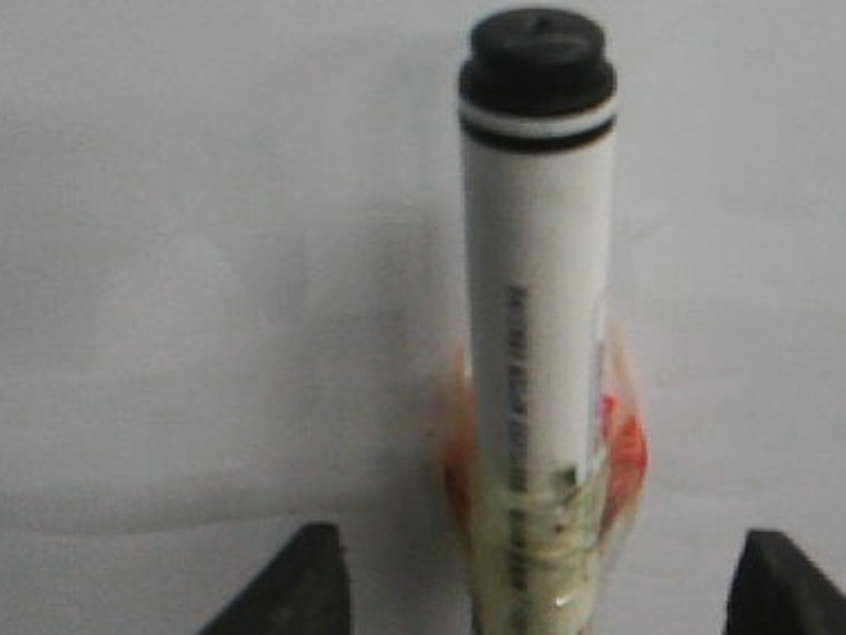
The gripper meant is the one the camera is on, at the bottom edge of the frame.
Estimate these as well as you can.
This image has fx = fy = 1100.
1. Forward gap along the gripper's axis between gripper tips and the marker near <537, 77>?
~0.3 in.
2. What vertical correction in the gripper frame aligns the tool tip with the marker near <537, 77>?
Up by 2.1 in.
